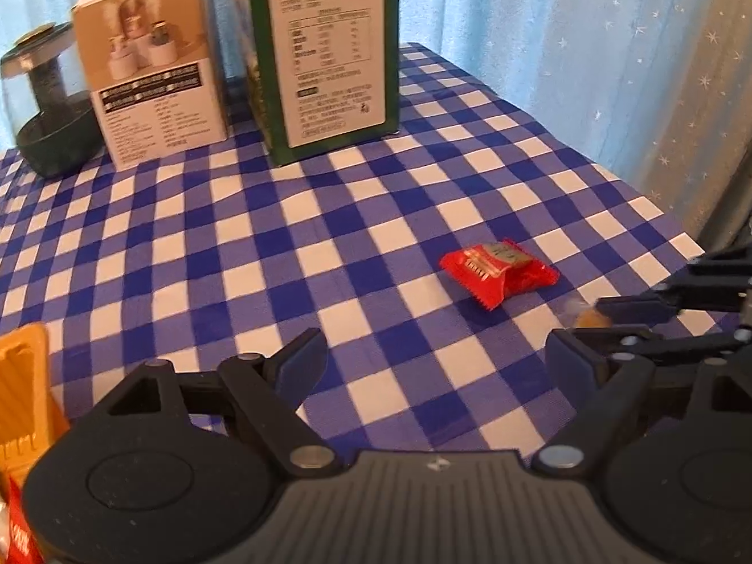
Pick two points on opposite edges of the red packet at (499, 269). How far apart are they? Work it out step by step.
Real span ≈ 3.7 cm
Endpoints: (488, 243), (510, 295)
Span in the image = √((510 - 488)² + (295 - 243)²) = 56 px
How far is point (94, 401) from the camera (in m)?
0.19
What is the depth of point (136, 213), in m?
0.31
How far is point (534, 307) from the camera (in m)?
0.27
